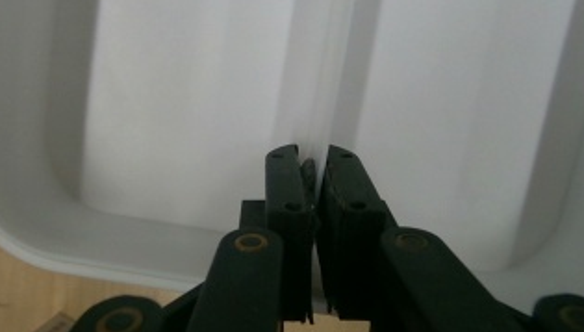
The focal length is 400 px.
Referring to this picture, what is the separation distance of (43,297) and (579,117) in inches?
13.65

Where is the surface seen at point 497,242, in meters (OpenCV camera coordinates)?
(0.105, 0.039, 0.212)

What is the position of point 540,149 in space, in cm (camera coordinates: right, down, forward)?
(12.5, -0.9, 20.9)

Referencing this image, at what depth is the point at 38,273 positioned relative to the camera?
0.27 meters

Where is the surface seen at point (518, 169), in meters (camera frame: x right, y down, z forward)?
(0.114, 0.002, 0.210)

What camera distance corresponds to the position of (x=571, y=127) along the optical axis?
209 millimetres

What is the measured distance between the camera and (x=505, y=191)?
21.1 cm

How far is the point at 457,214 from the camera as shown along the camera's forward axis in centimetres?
21.2

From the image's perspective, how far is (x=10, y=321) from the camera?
0.28 m

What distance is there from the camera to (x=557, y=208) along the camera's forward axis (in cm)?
21.1

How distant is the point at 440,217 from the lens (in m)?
0.21

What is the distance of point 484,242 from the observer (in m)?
0.21

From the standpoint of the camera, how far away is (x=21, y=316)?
27.8 cm
